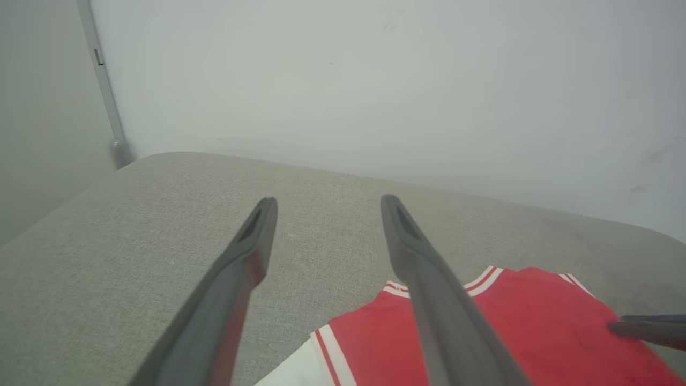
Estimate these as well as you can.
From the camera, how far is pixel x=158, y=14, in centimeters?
55.3 centimeters.
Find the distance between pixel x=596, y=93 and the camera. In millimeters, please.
549 millimeters.
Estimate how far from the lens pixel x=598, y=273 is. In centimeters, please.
33.5 centimeters.
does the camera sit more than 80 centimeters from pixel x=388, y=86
No.
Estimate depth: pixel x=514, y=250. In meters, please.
0.350 meters.
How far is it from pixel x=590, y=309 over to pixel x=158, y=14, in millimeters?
870 millimeters.
